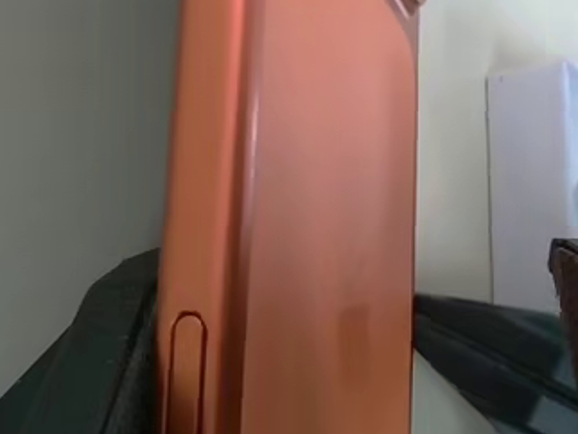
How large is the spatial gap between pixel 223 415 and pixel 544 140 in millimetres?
138

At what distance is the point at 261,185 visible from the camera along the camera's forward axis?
75mm

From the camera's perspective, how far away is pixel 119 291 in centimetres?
8.0

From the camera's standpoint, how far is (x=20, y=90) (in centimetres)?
9.0

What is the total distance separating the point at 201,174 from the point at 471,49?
13.0 centimetres

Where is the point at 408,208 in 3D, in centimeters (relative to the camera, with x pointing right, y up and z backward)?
(2.3, 0.2, -13.8)

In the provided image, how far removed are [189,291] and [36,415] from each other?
0.017 metres

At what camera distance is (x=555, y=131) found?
0.582ft

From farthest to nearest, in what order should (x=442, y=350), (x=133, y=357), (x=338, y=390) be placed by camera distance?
(x=442, y=350)
(x=338, y=390)
(x=133, y=357)

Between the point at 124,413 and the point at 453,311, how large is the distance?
8.9 centimetres

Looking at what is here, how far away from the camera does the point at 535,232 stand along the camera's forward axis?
0.589 feet

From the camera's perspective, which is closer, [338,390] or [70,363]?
[70,363]

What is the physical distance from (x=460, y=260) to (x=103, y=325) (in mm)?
117

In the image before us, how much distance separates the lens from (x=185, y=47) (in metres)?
0.073

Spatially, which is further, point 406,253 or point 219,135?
point 406,253

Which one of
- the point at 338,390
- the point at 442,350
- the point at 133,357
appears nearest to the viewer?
the point at 133,357

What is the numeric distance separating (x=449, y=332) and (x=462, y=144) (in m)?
0.058

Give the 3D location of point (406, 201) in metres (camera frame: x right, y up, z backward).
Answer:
(0.023, 0.003, -0.137)

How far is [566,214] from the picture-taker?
17.6cm

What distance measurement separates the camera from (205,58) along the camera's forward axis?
73mm

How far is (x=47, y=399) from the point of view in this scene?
66 mm

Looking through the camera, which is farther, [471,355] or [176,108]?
[471,355]

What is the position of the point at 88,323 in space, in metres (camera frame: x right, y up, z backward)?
(-0.021, -0.011, -0.075)
